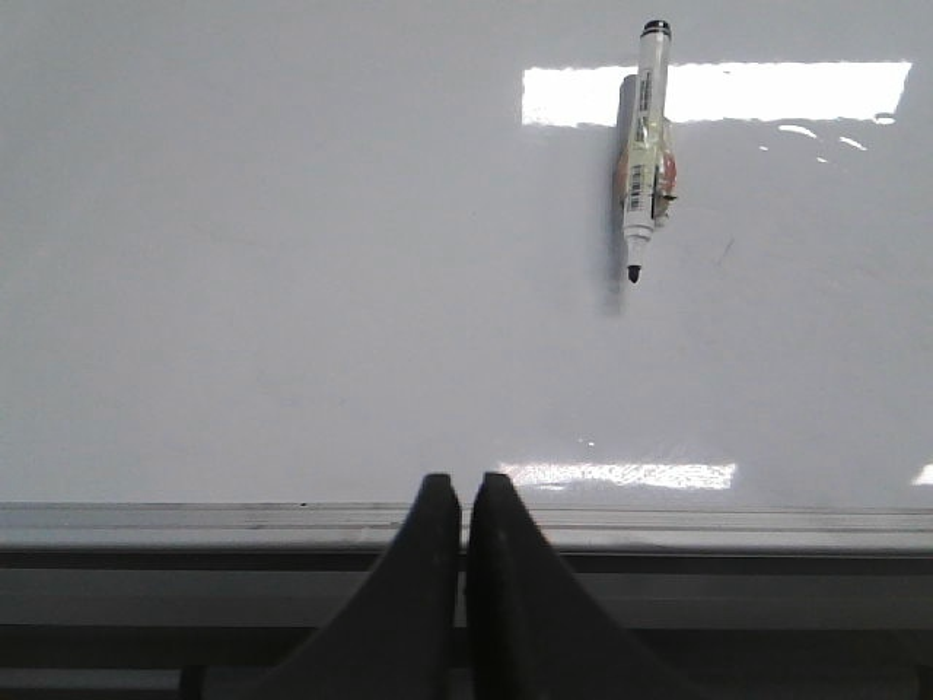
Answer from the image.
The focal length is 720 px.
[request] What advance is still needed to bring the fingertips level with the marker at <646, 131>?
1. 0.262m
2. 0.121m
[reply] 1
[request] Where does the marker at <646, 131> lie vertically with respect to the gripper's line of approach, according to the wrist camera?
1. down 0.035m
2. up 0.035m
[reply] 2
[request] Operator question: is the marker at <646, 131> to the gripper's left in this view?
1. No
2. Yes
[reply] 1
